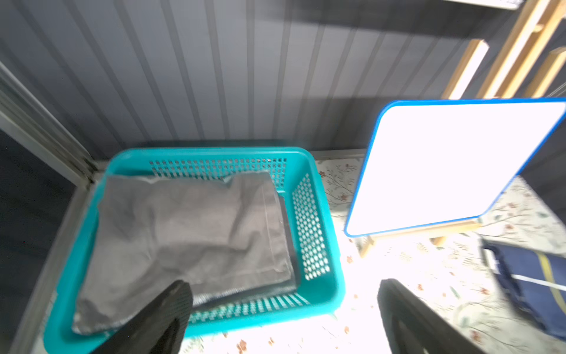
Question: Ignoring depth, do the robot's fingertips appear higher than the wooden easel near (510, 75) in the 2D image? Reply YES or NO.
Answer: NO.

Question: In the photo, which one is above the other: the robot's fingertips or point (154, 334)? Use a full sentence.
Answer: In the photo, the robot's fingertips are above point (154, 334).

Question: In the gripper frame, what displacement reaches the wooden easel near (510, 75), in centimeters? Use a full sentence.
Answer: Measured from the fingertips in the gripper frame, the wooden easel near (510, 75) lies 27.3 centimeters right, 8.2 centimeters up and 19.9 centimeters forward.

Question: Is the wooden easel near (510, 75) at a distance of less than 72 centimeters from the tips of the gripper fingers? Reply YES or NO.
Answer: YES

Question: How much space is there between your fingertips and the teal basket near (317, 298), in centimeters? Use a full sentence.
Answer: Distance from the claw tips to the teal basket near (317, 298) is estimated at 22.3 centimeters.

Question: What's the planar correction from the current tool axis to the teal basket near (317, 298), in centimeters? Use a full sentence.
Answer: The alignment correction needed for the teal basket near (317, 298) in the end effector's frame is 5.0 centimeters right and 18.4 centimeters down.

